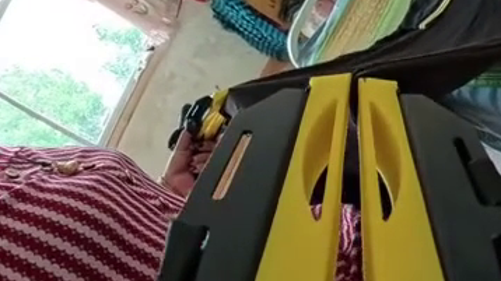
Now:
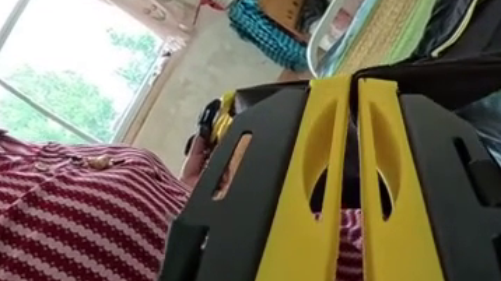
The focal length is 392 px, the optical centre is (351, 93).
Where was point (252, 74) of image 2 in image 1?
[238, 66]
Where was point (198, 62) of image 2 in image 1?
[183, 55]
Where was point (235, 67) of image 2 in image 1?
[220, 59]
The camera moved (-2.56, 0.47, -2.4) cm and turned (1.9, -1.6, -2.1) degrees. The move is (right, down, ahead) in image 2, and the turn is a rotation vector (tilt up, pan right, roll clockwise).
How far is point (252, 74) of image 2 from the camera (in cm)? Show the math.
Same point in image 1: (238, 66)
Lens distortion: small
Corrected for the turn = (238, 66) rotated by (-1.9, 1.6, 2.1) degrees = (251, 75)
Shift in x = 251 − 252 = -1 px, too small to triangulate
Estimated depth ≈ 442.9 cm
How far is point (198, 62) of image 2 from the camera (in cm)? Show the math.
Same point in image 1: (183, 55)
Lens distortion: too large to triangulate
Estimated depth ≈ 420.7 cm
